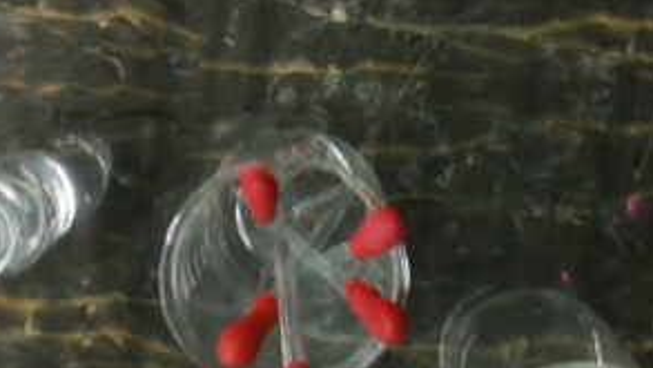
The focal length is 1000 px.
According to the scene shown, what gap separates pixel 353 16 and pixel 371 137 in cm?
5.4

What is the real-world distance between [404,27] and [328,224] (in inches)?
3.60

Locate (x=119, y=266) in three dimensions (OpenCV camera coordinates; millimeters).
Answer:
(-94, 37, 458)

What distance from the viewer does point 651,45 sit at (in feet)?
1.426

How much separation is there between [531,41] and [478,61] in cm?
2.5

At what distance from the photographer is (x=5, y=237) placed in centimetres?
38.0

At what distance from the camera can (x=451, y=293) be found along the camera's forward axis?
1.500 feet

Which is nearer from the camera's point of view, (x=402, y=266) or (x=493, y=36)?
(x=402, y=266)

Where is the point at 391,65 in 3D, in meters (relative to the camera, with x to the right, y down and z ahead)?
(0.028, -0.052, 0.438)

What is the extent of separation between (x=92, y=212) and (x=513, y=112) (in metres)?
0.193

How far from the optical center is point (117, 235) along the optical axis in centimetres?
45.5

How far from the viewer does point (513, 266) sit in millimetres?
454

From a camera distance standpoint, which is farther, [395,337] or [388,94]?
[388,94]

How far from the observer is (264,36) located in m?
0.437

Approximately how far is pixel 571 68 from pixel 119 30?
19.8 cm

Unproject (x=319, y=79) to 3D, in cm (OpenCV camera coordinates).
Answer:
(-0.3, -4.6, 44.0)

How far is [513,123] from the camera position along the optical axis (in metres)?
0.442

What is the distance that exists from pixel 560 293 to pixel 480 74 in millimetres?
105

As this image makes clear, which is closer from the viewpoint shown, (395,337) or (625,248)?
(395,337)

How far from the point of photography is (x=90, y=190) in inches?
17.75

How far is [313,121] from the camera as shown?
17.45 inches
